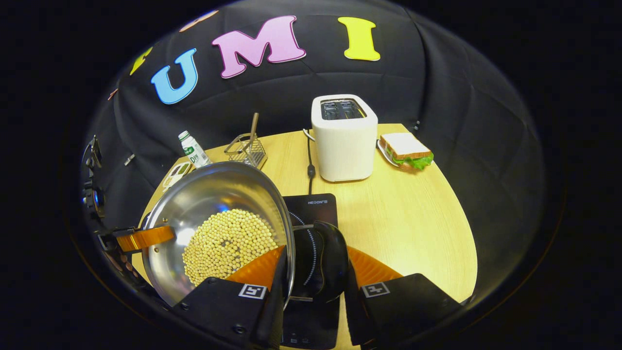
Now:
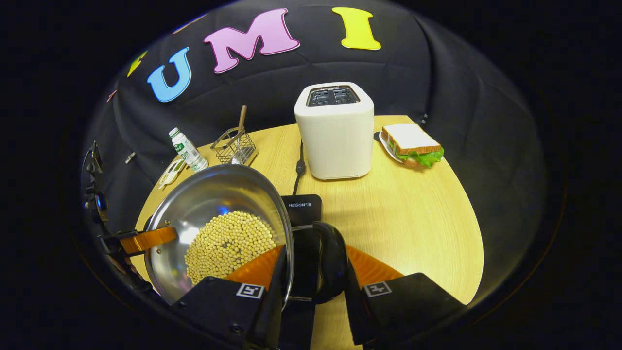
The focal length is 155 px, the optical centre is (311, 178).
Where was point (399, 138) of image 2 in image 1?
[395, 145]
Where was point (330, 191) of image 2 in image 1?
[338, 192]
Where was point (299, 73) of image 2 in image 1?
[303, 82]
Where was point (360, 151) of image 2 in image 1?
[364, 157]
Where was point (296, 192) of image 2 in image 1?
[309, 193]
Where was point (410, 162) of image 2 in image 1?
[405, 166]
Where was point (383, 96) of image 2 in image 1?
[379, 105]
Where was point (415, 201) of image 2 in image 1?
[410, 198]
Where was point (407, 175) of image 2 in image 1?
[403, 177]
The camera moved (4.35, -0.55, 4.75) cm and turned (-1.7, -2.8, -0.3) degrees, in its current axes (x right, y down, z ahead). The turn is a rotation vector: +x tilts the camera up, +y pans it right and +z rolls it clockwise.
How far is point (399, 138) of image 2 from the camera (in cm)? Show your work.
Match in image 1: (395, 145)
Lens distortion: too large to triangulate
Estimated depth: about 29.0 cm
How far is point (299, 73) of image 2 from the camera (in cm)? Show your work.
Match in image 1: (303, 82)
Lens distortion: too large to triangulate
Estimated depth: about 47.5 cm
